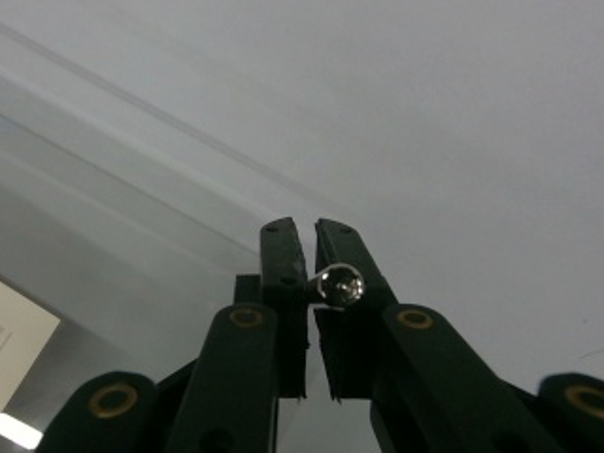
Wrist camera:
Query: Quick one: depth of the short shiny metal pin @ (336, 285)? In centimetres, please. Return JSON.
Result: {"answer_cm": 7.7}
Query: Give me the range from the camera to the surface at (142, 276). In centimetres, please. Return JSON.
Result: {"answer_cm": 14.2}
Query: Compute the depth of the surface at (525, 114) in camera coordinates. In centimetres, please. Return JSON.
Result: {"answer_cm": 17.3}
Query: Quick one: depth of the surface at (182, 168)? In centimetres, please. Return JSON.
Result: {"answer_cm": 15.2}
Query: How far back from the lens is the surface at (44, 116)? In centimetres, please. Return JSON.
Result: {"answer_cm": 15.1}
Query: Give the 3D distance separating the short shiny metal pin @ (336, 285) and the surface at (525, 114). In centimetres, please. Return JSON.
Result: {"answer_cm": 13.9}
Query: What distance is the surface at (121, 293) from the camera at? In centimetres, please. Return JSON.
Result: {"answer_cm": 14.0}
